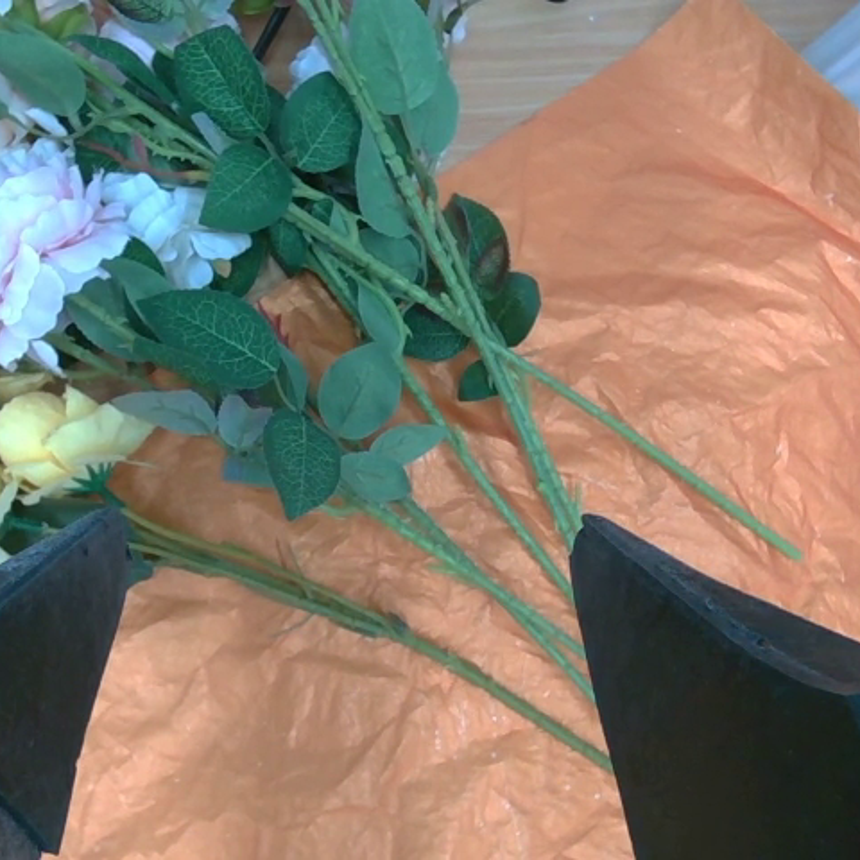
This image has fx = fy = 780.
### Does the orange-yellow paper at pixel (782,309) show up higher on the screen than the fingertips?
yes

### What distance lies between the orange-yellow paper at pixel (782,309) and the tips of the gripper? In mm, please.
around 306 mm

